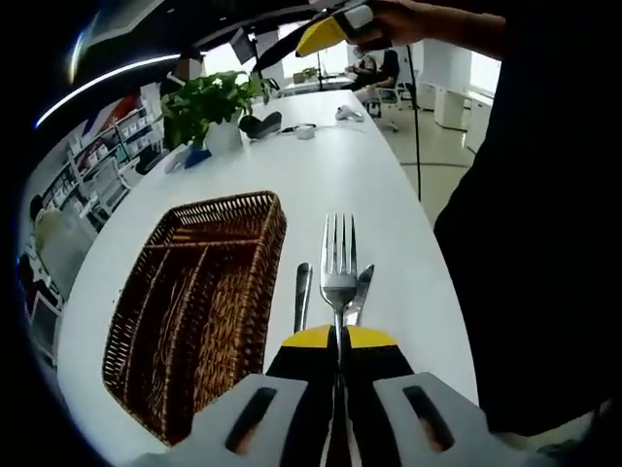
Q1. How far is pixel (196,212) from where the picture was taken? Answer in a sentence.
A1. The camera is separated from pixel (196,212) by 12.5 inches.

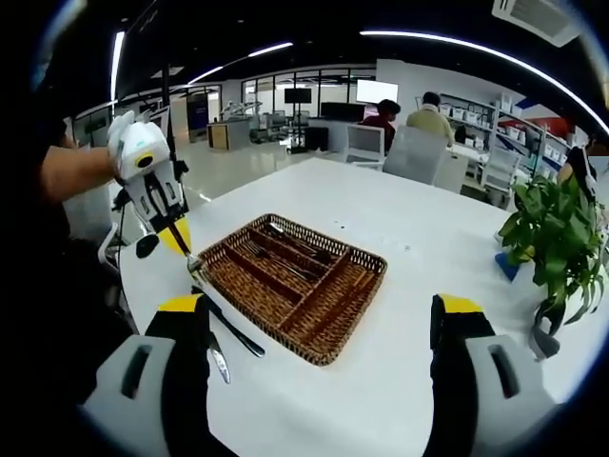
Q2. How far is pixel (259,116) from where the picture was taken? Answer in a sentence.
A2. The camera is separated from pixel (259,116) by 193.7 inches.

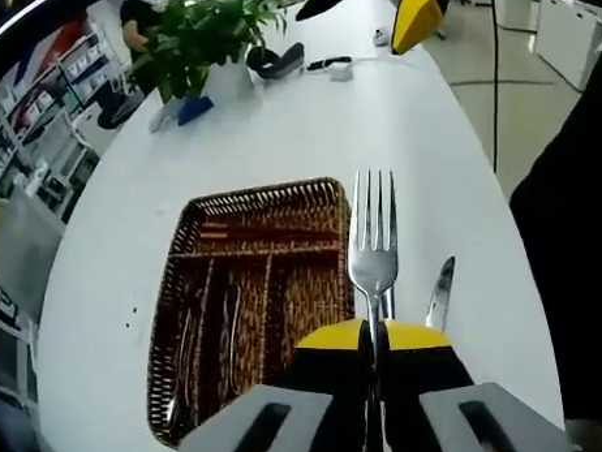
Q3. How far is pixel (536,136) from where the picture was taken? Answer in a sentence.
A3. The camera is separated from pixel (536,136) by 42.1 inches.

